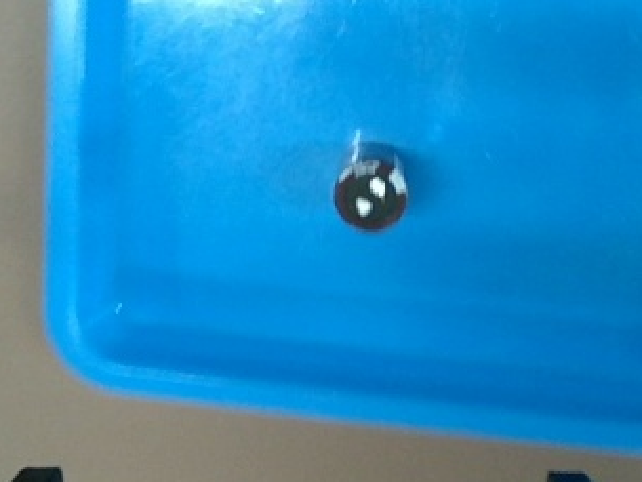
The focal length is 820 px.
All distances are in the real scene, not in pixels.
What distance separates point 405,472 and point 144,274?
16.4cm

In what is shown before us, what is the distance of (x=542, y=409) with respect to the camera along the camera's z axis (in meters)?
0.374

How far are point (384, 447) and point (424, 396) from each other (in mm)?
53

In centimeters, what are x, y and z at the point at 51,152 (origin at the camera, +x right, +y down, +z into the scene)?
(-11.5, -3.8, 35.4)

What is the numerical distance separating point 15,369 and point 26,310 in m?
0.032

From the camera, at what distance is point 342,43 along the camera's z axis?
360mm

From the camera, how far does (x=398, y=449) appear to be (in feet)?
1.357

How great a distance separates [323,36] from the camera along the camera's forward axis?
1.181 feet

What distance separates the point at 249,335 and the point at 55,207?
109mm

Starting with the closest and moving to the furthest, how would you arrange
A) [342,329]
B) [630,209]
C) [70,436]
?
[630,209]
[342,329]
[70,436]

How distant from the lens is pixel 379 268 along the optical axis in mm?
388

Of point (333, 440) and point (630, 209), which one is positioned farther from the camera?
point (333, 440)

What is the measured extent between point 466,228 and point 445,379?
0.237 feet

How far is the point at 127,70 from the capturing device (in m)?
0.369

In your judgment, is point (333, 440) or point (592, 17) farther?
point (333, 440)

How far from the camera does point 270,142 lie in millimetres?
375

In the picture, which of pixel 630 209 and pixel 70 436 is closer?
pixel 630 209

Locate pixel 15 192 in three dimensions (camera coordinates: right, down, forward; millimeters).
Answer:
(-143, -23, 389)

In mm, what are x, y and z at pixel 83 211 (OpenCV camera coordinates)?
(-105, -13, 365)

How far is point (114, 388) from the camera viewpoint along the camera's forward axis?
37.7 centimetres

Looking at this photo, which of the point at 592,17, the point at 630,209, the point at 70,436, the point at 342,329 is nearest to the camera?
the point at 592,17

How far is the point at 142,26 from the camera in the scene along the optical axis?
0.364 meters

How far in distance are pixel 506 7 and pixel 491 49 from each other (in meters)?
0.019
